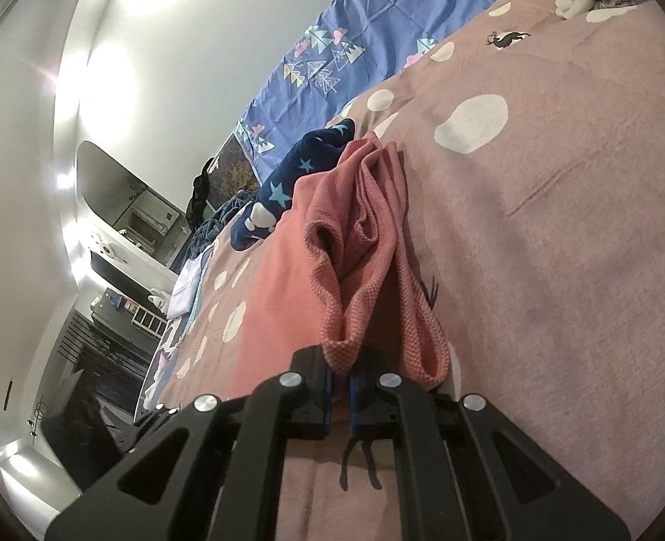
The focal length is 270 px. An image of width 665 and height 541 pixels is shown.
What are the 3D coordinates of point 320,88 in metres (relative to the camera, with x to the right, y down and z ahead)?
(-0.051, -0.717, 0.903)

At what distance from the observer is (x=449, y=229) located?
141 mm

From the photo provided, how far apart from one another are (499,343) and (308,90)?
1.140 metres

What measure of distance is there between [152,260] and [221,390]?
335.0 cm

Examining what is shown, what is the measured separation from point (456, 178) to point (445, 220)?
0.099ft

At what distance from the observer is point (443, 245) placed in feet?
0.462

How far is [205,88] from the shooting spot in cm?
115.6

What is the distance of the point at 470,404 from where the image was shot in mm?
67

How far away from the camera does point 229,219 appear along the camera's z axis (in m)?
1.251

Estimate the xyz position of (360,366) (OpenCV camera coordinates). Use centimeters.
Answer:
(1.0, 3.5, 9.3)

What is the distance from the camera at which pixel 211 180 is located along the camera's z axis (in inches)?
55.70

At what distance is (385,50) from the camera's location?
2.358 ft

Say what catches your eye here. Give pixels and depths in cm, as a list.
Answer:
- pink garment (360, 260): 15.3 cm

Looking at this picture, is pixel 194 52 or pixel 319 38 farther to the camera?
pixel 194 52

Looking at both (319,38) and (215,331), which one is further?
(319,38)

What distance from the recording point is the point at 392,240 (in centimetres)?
14.8

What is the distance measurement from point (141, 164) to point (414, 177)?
229.6 centimetres

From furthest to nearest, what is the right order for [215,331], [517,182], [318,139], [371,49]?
[371,49], [215,331], [318,139], [517,182]
